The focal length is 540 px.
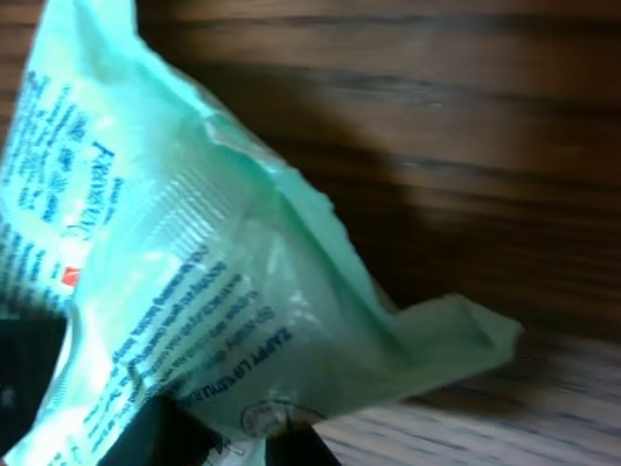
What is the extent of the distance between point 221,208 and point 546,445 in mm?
65

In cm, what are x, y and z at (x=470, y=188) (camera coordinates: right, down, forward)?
(2.2, -0.6, 8.1)

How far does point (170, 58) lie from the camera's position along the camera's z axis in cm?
8.8

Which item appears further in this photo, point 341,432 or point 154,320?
point 341,432

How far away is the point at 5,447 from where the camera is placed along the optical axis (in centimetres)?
8.9

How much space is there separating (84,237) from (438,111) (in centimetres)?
5.7

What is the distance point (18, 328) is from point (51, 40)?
0.048m

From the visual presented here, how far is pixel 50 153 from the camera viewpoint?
80 millimetres

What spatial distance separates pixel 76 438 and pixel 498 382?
0.073 metres

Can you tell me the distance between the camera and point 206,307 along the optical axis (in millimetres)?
77

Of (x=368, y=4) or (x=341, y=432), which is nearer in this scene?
(x=368, y=4)

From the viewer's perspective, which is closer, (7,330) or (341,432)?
(7,330)

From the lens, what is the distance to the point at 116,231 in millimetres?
79

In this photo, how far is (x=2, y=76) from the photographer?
100 mm

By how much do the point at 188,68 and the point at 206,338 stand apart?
44mm

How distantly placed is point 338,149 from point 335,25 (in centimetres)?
1.8

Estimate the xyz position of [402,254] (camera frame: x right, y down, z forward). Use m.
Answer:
(0.014, 0.003, 0.088)

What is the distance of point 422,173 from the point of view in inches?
3.24

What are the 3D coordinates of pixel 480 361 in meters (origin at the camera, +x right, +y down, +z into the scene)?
(0.025, 0.019, 0.085)

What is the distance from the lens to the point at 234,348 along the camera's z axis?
79 mm

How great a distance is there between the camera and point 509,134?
7.7cm
